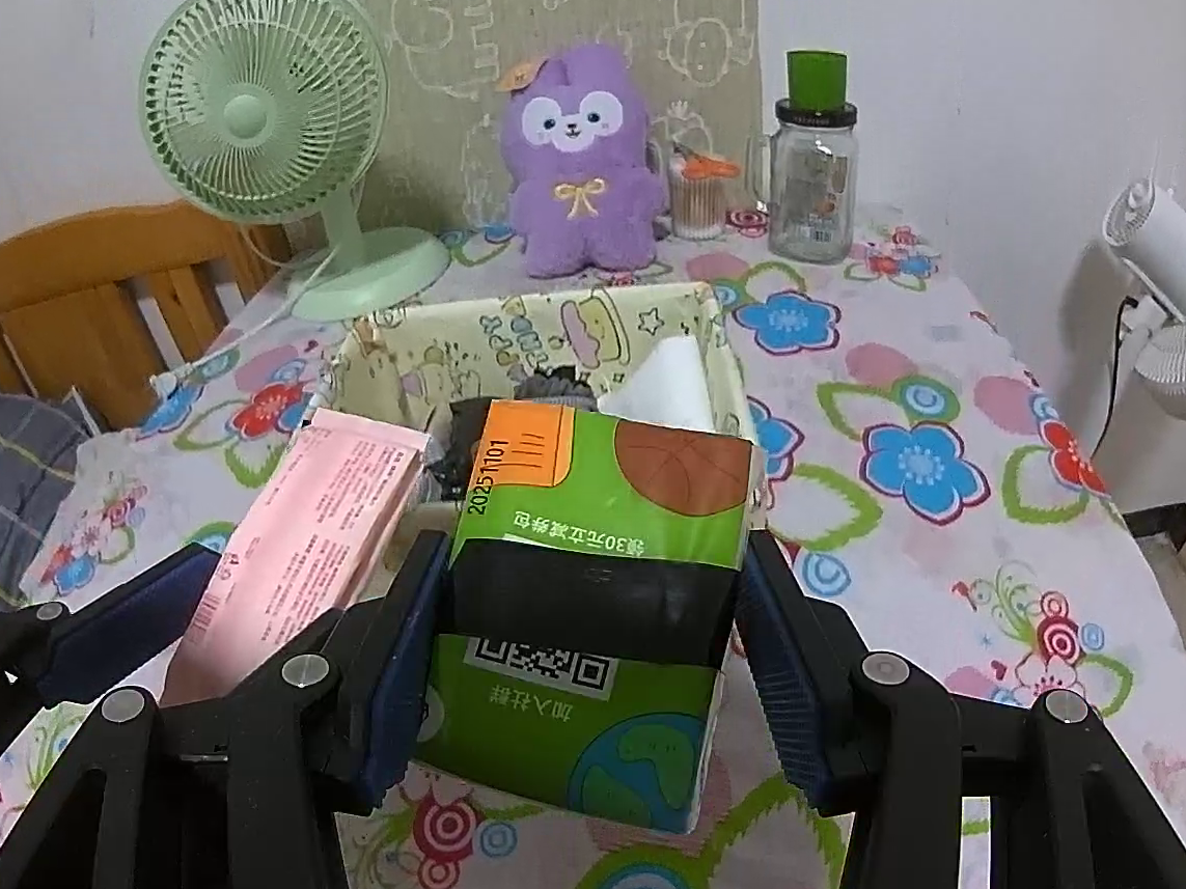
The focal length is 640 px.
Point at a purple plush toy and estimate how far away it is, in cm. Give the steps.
Location: (573, 134)
Opposite edges: (508, 169), (645, 152)
Apparent size = sqrt((645 - 508)**2 + (169 - 152)**2) = 138 px
Real size ~ 12.6 cm
Depth = focal length * real size / apparent size = 640 * 12.6 / 138 = 58.4 cm
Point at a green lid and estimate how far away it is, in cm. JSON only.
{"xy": [815, 73], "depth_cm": 46.0}
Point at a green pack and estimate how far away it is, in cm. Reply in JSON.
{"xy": [584, 733], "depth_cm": 8.8}
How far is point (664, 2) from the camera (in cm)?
54.4
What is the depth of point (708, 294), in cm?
32.6
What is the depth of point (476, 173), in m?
0.662
